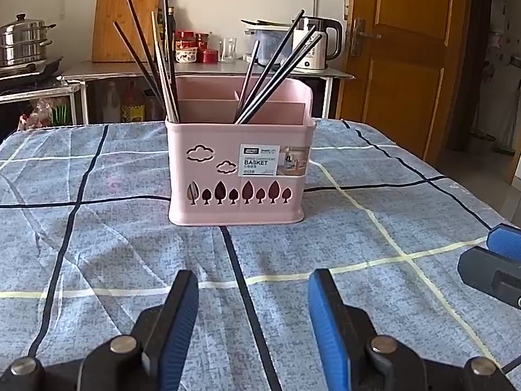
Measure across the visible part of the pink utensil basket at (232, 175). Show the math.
Physical span ~ 13.8 cm
Edge pixels: (169, 150), (309, 150)
Span in the image = 309 - 169 = 140 px
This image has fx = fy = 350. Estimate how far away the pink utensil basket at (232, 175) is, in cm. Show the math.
Depth = focal length * physical span / span in the image = 350 * 13.8 / 140 = 34.5 cm
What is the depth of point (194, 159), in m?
0.329
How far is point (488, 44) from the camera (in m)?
2.678
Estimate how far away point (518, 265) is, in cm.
11.2
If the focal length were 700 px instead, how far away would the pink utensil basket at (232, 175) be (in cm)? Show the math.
Depth = focal length * physical span / span in the image = 700 * 13.8 / 140 = 69.0 cm
